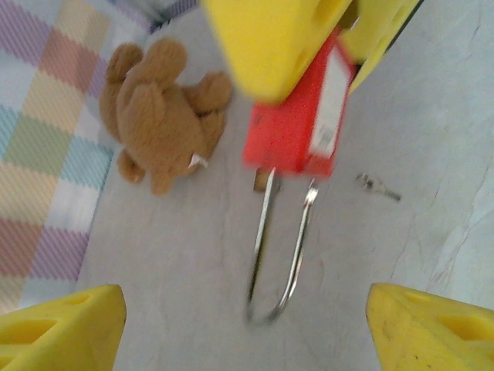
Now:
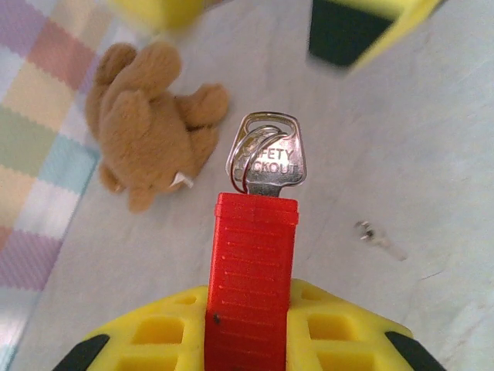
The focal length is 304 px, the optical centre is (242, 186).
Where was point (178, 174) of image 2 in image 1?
[194, 155]
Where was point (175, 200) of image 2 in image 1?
[192, 181]
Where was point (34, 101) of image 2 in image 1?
[49, 107]
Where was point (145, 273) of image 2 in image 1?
[172, 249]
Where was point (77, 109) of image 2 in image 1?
[88, 110]
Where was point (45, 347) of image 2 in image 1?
hidden
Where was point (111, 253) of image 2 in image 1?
[138, 237]
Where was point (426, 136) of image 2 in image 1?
[411, 94]
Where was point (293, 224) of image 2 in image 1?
moved
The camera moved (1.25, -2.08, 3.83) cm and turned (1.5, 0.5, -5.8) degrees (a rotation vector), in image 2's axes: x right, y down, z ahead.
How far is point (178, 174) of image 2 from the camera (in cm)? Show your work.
In image 1: (194, 155)
Lens distortion: small
With the camera's turn undone = (194, 155) rotated by (-1.5, -0.5, 5.8) degrees = (194, 158)
Parallax in x = 194 - 178 = 16 px
Pixels from centre = 194 - 242 = -48 px
Depth = (focal length × move right - pixels from centre × move ahead) / parallax = (304 × 1.25 - (-48) × 3.83) / 16 = (380 - (-183.84)) / 16 = 563.84 / 16 = 35.2 cm
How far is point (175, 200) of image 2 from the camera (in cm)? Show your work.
In image 1: (192, 181)
Lens distortion: small
With the camera's turn undone = (192, 181) rotated by (-1.5, -0.5, 5.8) degrees = (190, 184)
Parallax in y = 184 - 200 = -16 px
Pixels from centre = 184 - 186 = -2 px
Depth = (focal length × move down - pixels from centre × move ahead) / parallax = (304 × (-2.08) - (-2) × 3.83) / (-16) = (-632.32 - (-7.66)) / (-16) = -624.66 / (-16) = 39.0 cm
